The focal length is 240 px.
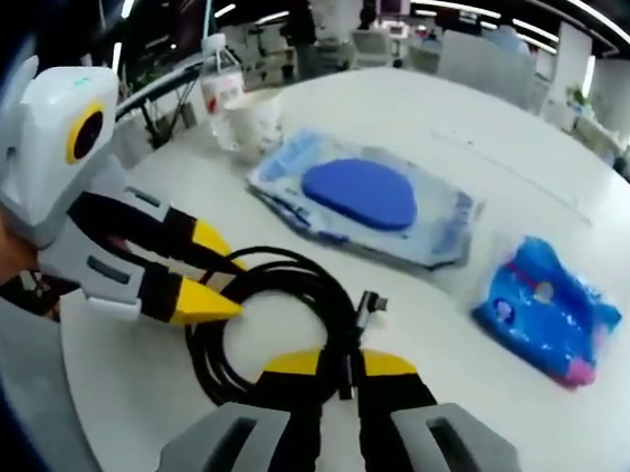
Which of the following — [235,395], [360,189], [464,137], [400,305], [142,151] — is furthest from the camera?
[142,151]

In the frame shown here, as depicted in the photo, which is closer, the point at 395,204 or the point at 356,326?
the point at 356,326

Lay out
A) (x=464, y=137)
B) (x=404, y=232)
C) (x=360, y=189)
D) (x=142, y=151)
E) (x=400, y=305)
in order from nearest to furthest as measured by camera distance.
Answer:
(x=400, y=305) < (x=404, y=232) < (x=360, y=189) < (x=464, y=137) < (x=142, y=151)

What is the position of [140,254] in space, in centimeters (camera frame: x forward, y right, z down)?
(20.4, -19.0, 1.8)

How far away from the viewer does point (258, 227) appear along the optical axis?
206 millimetres

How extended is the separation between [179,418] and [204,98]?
0.35 metres

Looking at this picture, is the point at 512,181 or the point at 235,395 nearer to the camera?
the point at 235,395

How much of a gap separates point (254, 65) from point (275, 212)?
5.09 m

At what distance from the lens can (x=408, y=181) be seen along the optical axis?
0.21 metres

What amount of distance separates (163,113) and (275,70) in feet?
11.36

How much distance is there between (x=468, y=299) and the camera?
0.14 m

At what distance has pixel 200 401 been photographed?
0.367 feet

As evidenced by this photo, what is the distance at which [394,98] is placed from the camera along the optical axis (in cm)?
42.7

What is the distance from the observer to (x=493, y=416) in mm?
79

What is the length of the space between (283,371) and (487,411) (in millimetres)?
127

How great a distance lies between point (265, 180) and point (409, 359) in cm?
20.3

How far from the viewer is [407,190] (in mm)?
197

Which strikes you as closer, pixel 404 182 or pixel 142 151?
pixel 404 182

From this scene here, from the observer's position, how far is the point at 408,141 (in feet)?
0.94

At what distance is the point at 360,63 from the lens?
2101 millimetres

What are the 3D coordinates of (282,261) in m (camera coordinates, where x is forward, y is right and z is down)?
(0.161, -0.023, 0.017)

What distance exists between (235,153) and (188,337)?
0.26 metres

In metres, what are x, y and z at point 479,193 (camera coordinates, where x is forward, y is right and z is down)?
(0.206, 0.175, -0.048)
